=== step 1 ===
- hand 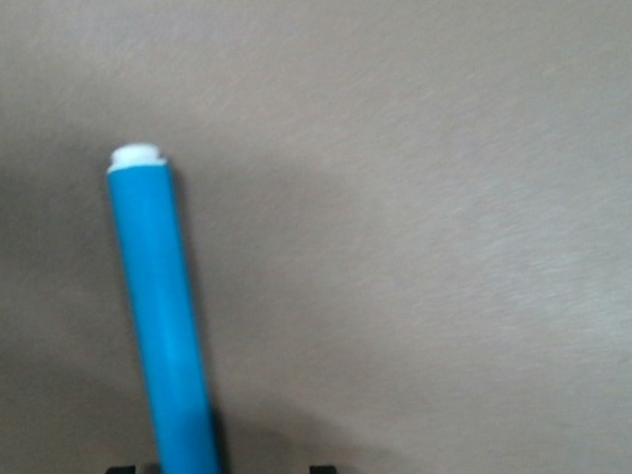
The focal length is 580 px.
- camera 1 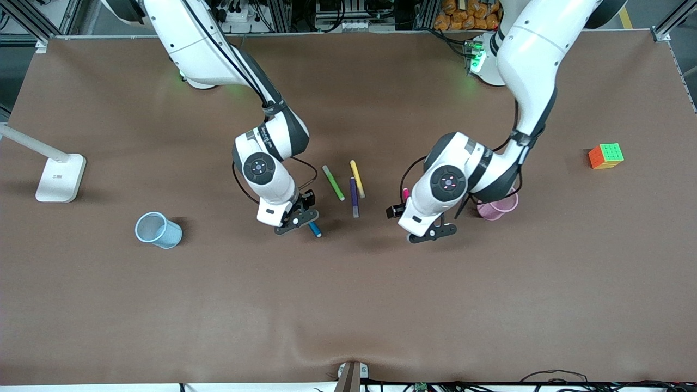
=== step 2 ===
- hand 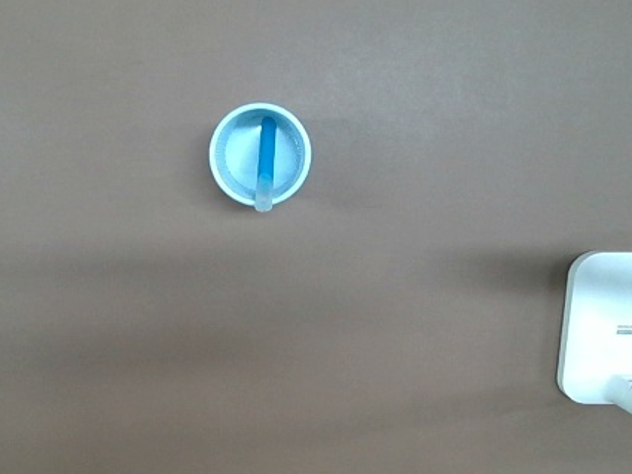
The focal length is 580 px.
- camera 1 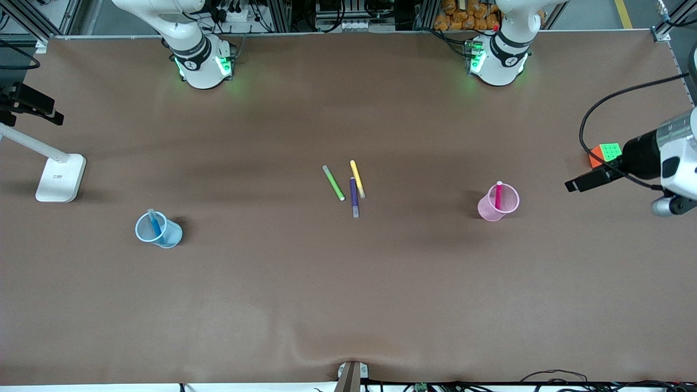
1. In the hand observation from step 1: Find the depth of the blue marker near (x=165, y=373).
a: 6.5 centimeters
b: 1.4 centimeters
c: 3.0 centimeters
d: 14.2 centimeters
d
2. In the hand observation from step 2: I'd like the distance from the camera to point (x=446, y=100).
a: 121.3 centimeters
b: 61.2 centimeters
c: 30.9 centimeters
b
